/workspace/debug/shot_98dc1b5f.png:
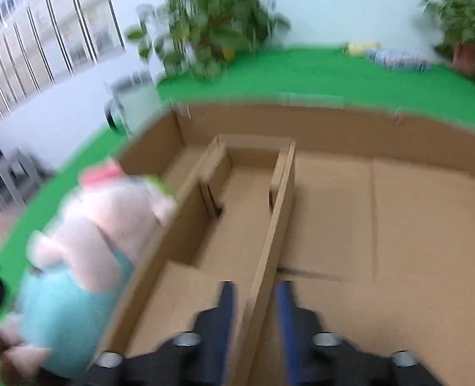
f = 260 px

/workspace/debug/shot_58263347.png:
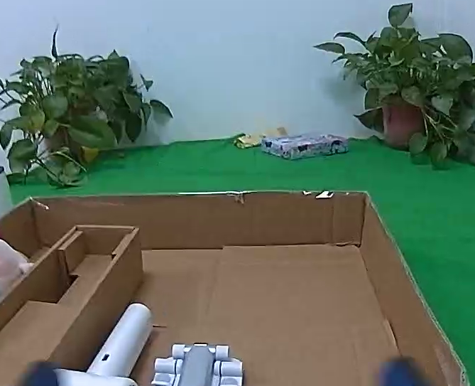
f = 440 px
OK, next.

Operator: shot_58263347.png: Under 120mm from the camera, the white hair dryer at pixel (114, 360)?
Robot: No
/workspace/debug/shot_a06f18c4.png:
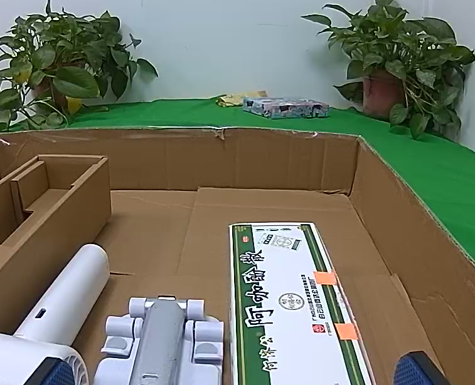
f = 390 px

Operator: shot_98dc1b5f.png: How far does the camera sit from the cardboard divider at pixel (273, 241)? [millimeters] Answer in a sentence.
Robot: The depth is 160mm.
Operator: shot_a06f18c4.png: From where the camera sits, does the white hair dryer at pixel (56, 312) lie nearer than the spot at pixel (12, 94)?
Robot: Yes
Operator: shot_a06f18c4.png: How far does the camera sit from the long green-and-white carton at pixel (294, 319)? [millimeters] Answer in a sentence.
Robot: The long green-and-white carton at pixel (294, 319) sits about 183mm away.
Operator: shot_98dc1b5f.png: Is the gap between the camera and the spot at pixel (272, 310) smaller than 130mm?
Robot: No
